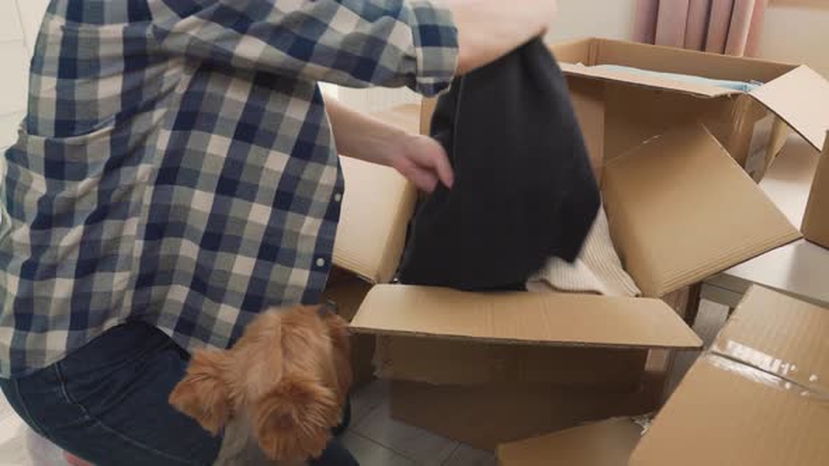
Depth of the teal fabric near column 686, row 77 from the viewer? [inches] 75.7 in.
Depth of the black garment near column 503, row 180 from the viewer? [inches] 48.8 in.
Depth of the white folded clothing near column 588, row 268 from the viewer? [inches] 56.4 in.
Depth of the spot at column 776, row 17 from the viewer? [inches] 89.6 in.
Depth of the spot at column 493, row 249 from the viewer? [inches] 51.4 in.
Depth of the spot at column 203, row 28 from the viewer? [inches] 41.0 in.
